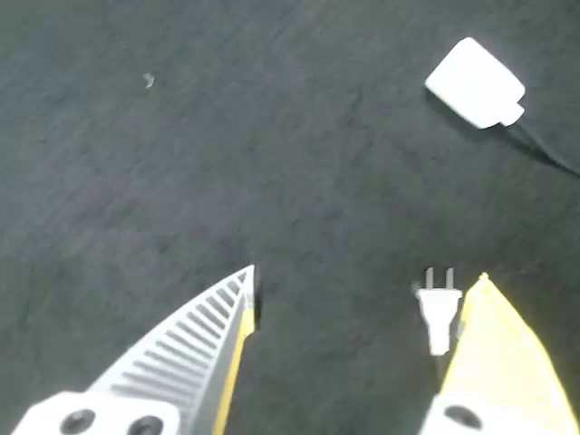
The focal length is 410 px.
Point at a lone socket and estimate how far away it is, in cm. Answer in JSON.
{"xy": [475, 83], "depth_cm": 24.7}
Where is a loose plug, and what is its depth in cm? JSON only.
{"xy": [439, 308], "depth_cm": 26.3}
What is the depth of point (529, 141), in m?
0.26
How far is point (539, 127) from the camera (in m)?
0.26
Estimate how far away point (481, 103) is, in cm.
25.0
